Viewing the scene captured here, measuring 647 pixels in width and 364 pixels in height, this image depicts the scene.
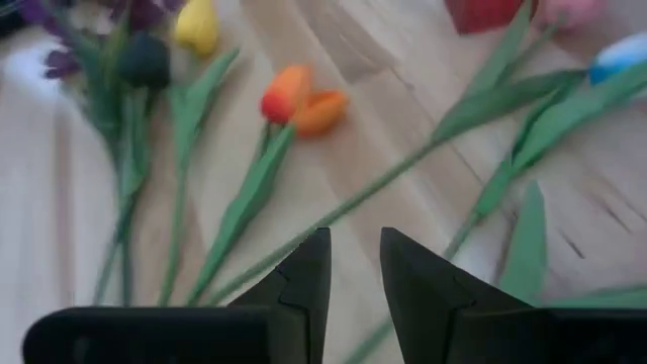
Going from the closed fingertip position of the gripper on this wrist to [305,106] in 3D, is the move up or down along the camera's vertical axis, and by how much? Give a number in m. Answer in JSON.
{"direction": "up", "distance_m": 0.067}

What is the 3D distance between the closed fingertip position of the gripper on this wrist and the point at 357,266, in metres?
0.07

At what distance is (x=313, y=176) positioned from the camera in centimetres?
20.8

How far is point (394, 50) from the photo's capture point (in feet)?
0.79

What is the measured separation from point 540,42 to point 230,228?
0.768 feet

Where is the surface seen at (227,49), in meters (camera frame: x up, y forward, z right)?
(0.115, 0.278, -0.083)

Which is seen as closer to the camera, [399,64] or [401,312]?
[401,312]

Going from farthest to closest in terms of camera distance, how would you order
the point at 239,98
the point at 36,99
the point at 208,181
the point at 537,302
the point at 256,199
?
1. the point at 36,99
2. the point at 239,98
3. the point at 208,181
4. the point at 256,199
5. the point at 537,302

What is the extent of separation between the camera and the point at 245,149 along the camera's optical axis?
0.748 feet

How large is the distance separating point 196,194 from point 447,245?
0.525 feet

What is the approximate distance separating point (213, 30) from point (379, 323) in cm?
25.3

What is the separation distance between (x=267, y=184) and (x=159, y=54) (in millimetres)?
149

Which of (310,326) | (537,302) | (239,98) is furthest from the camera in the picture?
(239,98)

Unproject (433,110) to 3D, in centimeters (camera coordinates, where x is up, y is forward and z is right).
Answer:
(4.7, 21.1, 7.0)

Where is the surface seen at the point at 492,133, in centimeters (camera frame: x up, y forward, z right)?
(3.0, 19.5, 10.1)

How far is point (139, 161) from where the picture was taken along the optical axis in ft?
0.77

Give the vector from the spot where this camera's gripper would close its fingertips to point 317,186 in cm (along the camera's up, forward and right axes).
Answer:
(1.7, 9.5, -1.5)

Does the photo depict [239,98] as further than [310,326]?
Yes

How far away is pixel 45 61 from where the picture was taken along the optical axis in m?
0.29

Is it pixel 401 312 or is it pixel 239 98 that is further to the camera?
pixel 239 98

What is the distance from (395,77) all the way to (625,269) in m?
0.17

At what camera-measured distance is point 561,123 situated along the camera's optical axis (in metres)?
0.17

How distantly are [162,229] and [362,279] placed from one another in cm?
13.4

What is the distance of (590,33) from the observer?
212 millimetres

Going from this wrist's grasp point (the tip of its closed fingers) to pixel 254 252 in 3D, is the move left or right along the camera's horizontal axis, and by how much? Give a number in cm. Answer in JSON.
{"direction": "left", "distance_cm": 5.2}

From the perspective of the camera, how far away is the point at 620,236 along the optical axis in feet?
0.52

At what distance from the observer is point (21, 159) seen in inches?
10.68
